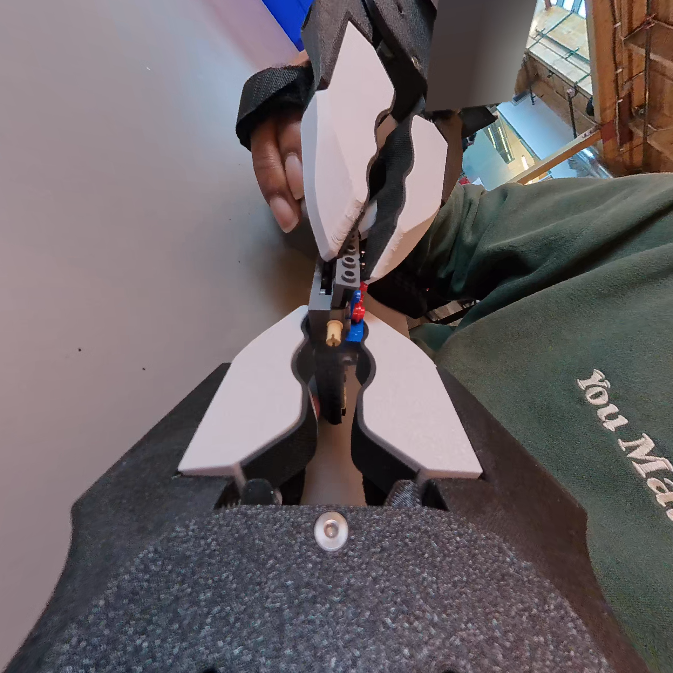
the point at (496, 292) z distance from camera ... 31.3 cm
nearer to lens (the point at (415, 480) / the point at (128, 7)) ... the point at (415, 480)
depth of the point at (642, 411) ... 17.4 cm
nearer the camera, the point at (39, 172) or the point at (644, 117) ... the point at (39, 172)
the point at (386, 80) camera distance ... 11.6 cm
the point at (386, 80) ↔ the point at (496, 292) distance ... 25.9 cm
